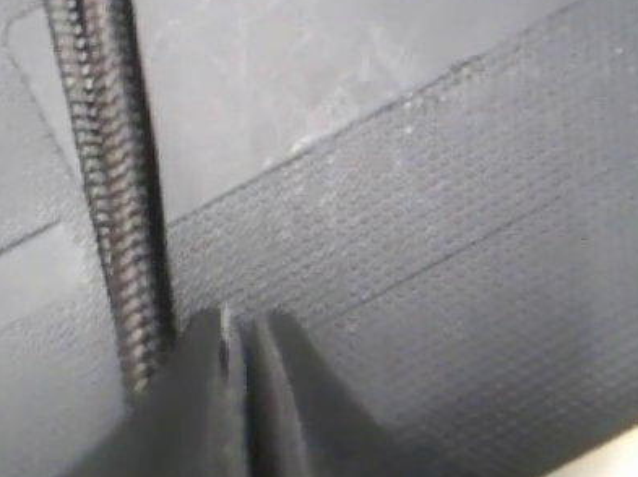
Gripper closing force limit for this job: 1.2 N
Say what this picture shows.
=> A blurry close-up shows a dark braided cord lying across a grey surface with smooth and textured areas, with dark gripper fingers at the bottom edge.
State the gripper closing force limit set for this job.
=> The gripper closing force limit is 1.2 N.
Say how far the spot at pixel <171, 98> is from the point @ <419, 91>.
=> about 4.3 centimetres
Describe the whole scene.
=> A grey surface fills most of the view, part of it smooth and part covered in a fine bumpy texture, with thin dark lines running diagonally across it. A dark braided cord runs down the left side, and the blurry dark tips of what look like gripper fingers reach in from the bottom. A pale patch shows in the bottom right corner.
Looking at this photo, what's the depth of the point @ <419, 91>?
=> about 13.8 centimetres
